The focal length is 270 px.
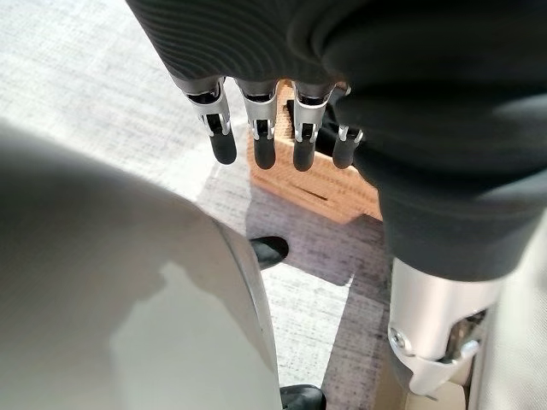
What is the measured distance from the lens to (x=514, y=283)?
0.382 meters

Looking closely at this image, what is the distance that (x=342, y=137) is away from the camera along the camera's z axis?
147 millimetres

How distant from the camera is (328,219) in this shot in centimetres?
64.6

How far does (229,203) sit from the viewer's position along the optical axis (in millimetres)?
613

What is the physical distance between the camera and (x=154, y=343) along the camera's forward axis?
75 millimetres

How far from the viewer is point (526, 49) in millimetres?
38

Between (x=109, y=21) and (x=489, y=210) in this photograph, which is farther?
(x=109, y=21)

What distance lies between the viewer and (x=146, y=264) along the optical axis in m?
0.081

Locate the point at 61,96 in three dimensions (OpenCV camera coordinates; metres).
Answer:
(-0.513, -0.293, 0.614)

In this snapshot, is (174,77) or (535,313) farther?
(535,313)

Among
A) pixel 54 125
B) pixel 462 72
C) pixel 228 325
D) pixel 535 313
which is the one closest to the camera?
pixel 462 72

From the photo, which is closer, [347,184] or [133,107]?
[347,184]

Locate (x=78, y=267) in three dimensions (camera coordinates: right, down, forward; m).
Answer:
(-0.051, 0.012, 0.067)

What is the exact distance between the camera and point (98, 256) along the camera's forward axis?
0.072m

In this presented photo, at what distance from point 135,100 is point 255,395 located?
738 millimetres

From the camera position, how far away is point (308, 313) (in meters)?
0.575

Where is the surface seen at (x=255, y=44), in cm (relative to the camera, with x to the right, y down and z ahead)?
(-0.7, -4.7, 7.0)

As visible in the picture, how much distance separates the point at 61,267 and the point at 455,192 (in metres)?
0.089

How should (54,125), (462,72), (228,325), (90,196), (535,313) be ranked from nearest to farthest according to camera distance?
(462,72) < (90,196) < (228,325) < (535,313) < (54,125)

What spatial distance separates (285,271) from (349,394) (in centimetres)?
27.9

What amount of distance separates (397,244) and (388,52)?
4.2 centimetres

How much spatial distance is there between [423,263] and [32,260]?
0.091 metres
